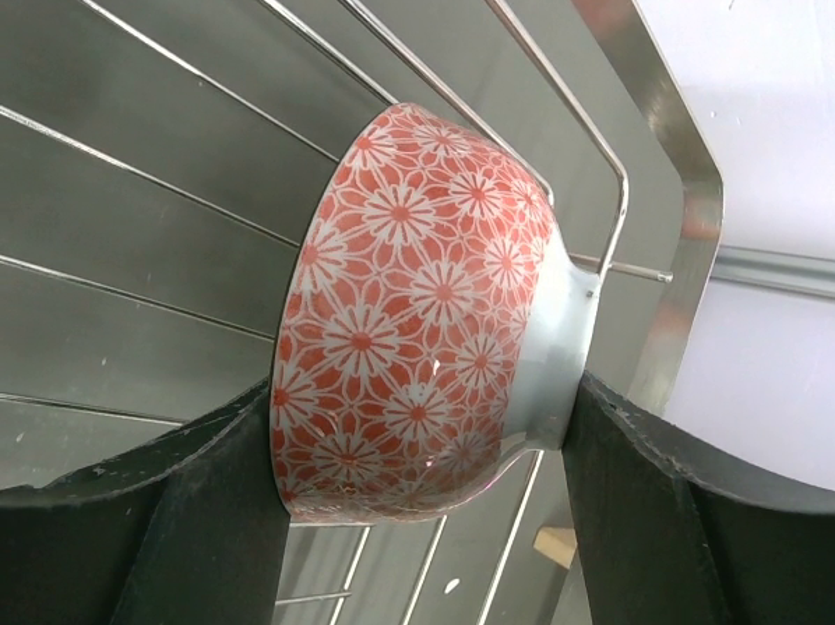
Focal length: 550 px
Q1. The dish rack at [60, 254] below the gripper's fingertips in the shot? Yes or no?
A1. no

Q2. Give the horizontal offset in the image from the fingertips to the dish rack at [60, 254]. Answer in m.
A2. left 0.100 m

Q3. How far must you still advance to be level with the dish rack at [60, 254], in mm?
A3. about 22 mm

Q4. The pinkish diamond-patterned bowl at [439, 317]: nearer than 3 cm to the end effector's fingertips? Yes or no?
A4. no

